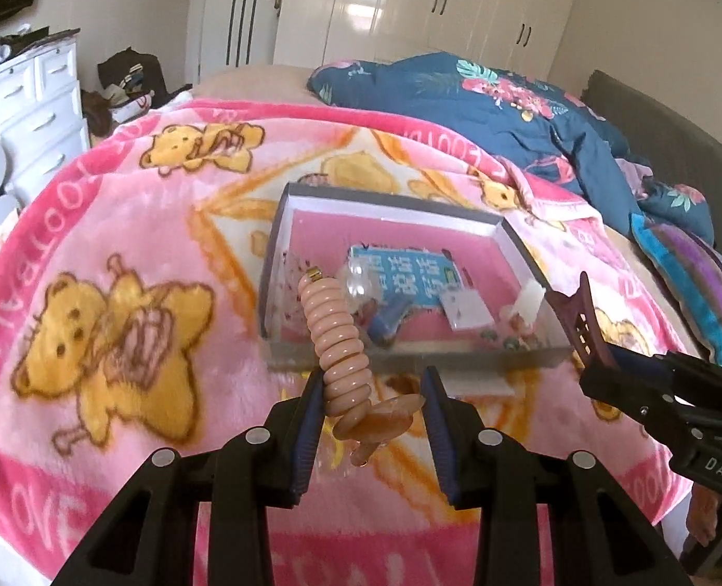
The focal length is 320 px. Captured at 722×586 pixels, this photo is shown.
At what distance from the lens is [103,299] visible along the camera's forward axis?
23.8 centimetres

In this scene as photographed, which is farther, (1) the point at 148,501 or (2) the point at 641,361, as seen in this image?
(2) the point at 641,361

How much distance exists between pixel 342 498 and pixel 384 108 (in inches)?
27.64

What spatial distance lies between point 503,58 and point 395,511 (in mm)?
3090

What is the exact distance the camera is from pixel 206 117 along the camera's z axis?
505 mm

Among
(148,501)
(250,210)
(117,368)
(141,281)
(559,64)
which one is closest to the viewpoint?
(148,501)

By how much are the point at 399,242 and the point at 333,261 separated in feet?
0.301

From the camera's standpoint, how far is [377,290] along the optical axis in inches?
10.31

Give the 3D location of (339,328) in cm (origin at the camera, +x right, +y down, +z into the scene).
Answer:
(-0.8, 1.3, 11.5)

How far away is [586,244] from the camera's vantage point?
1.663ft

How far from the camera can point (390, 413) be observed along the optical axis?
0.350 ft

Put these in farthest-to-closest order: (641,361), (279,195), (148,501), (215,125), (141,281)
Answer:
(215,125)
(279,195)
(141,281)
(641,361)
(148,501)

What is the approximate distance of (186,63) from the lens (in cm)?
225.3

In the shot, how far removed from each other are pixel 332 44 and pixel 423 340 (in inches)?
103.03

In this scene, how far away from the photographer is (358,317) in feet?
0.840

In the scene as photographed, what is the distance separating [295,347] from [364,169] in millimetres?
375

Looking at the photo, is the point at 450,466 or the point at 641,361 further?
the point at 641,361

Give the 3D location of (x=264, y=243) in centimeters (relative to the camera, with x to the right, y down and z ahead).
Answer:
(-10.3, -5.3, 32.9)

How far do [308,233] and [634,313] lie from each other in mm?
535

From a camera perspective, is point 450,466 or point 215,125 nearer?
point 450,466

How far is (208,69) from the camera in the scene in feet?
7.787

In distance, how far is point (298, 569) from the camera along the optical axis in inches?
5.26

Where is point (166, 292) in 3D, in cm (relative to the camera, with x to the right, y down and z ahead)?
(-18.2, -0.2, 26.0)
